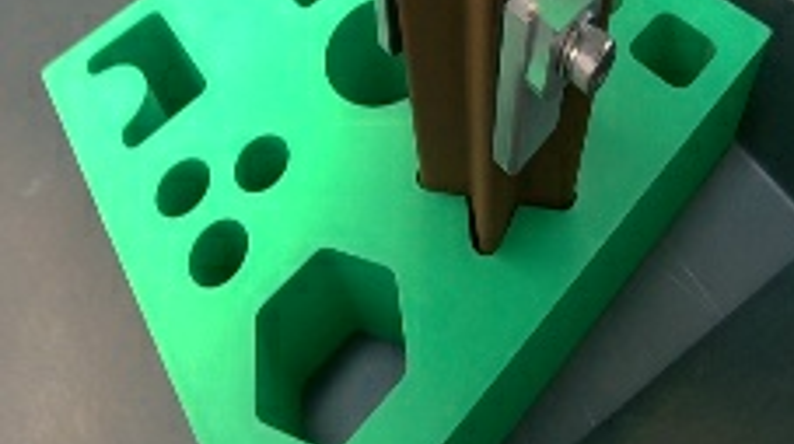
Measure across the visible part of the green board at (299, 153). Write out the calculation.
Real span ≈ 22.9 cm
Opposite edges: (120, 16), (561, 355)
Span in pixels = √((561 - 120)² + (355 - 16)²) = 556 px
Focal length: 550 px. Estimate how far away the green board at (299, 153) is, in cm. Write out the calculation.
Distance from the camera = focal length · real span / span in pixels = 550 · 22.9 / 556 = 22.7 cm
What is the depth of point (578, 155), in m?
0.17
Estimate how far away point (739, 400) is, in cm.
17.0
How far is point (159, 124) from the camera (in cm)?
24.2
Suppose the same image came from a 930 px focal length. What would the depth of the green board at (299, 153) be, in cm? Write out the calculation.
Distance from the camera = focal length · real span / span in pixels = 930 · 22.9 / 556 = 38.3 cm
